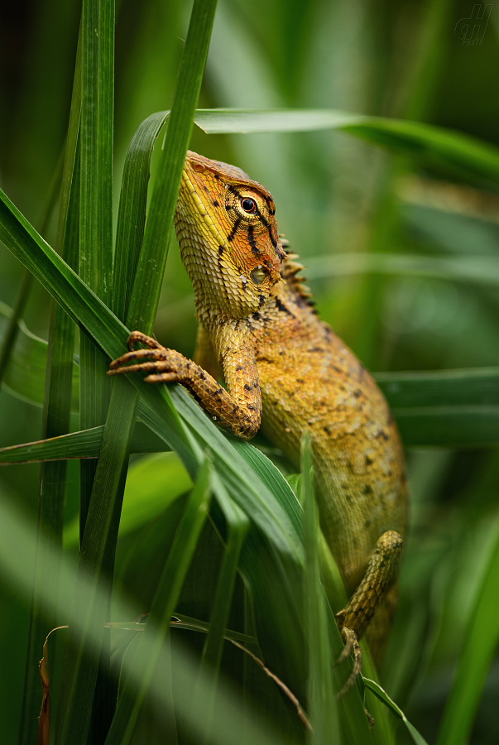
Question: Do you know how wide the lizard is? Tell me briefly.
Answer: About 24 millimeters.

